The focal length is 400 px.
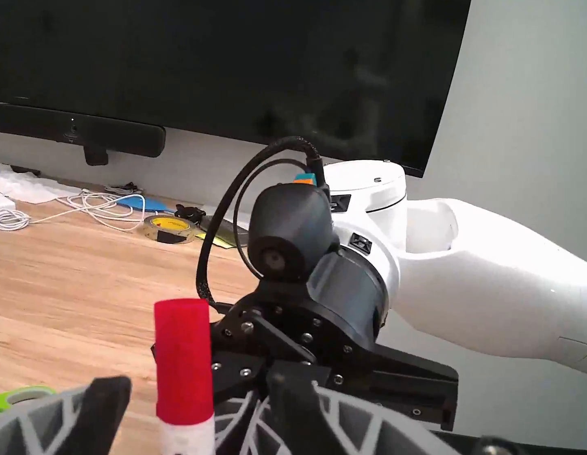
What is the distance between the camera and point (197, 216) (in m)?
0.90

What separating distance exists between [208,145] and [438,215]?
2.836 ft

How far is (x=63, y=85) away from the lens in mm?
893

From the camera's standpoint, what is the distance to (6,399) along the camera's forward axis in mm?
277

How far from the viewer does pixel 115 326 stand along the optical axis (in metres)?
0.45

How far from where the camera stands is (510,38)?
3.372 feet

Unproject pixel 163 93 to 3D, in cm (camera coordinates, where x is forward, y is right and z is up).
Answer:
(92.1, -29.6, 32.6)

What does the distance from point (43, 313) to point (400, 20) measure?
2.971 feet

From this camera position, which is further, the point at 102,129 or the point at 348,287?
the point at 102,129

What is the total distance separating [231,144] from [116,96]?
32.7 cm

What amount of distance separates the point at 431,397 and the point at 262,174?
3.242ft

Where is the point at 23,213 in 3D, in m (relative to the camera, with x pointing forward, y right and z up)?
(0.731, -0.554, 0.041)

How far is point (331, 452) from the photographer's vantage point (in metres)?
0.08

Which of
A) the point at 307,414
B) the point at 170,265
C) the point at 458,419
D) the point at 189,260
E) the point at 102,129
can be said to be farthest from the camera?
the point at 458,419

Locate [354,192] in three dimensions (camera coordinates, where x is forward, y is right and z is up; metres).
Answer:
(0.275, 0.041, 0.023)

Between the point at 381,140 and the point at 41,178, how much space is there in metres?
0.89

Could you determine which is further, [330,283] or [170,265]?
[170,265]

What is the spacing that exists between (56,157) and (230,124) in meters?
0.55

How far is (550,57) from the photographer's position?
104.4 cm

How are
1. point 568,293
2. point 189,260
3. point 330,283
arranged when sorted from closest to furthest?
point 330,283 → point 568,293 → point 189,260

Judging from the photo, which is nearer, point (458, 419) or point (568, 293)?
point (568, 293)

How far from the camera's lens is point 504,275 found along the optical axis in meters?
0.27

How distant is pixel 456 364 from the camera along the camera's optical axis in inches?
52.08
